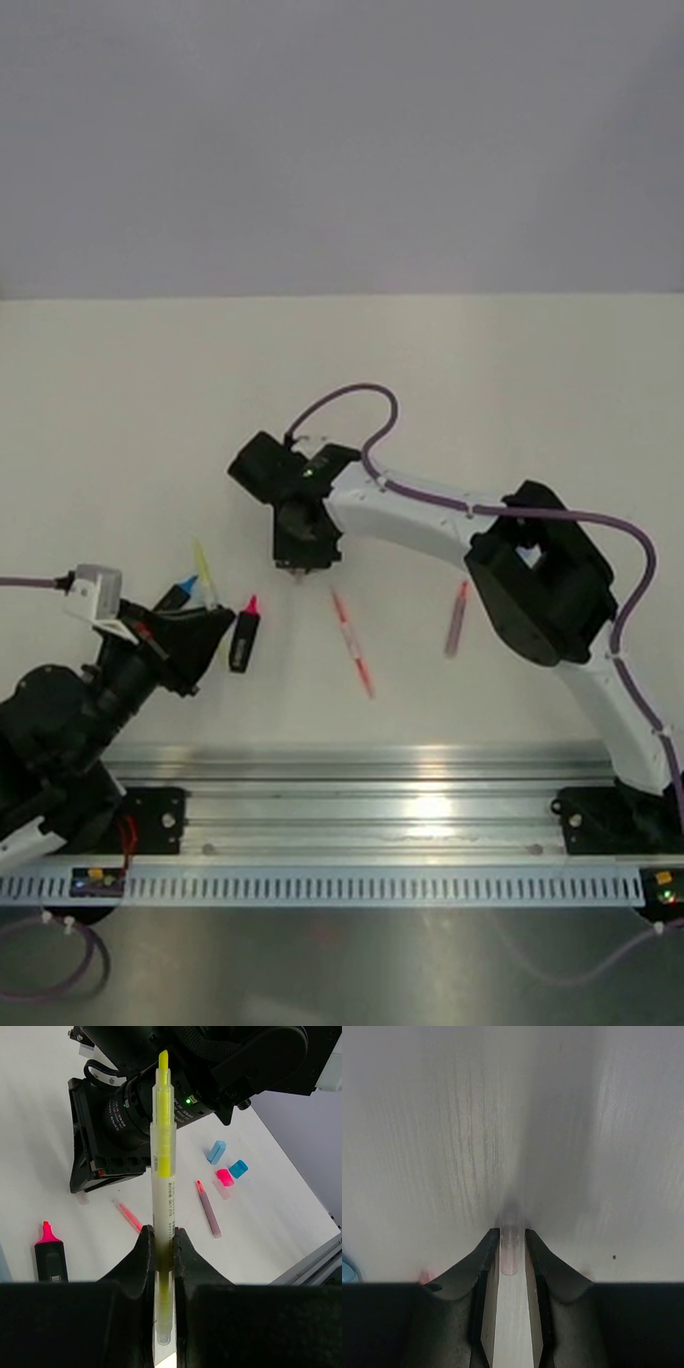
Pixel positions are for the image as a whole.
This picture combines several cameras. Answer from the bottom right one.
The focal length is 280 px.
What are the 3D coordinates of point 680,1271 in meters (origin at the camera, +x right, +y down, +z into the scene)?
(0.091, 0.040, 0.148)

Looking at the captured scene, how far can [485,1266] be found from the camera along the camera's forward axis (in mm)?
94

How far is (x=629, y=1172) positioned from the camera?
0.127m

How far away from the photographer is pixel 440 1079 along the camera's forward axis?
120 millimetres

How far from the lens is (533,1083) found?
116 mm

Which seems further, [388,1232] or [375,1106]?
[388,1232]

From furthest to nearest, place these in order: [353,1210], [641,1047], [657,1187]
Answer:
[353,1210], [657,1187], [641,1047]

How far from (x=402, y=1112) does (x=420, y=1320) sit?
0.380 feet

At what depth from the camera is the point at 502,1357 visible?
20.2cm

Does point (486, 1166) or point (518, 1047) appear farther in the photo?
point (486, 1166)

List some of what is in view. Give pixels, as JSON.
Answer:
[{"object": "small clear tube", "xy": [508, 1252]}]

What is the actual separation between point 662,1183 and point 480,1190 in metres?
0.087

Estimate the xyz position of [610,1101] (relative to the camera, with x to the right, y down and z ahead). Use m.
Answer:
(0.040, -0.040, 0.115)

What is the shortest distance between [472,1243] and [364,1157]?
0.072m

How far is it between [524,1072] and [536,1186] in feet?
0.169

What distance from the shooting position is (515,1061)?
11.3cm

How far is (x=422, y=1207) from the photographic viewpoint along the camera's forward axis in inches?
5.94

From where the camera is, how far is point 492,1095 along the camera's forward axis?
120 mm
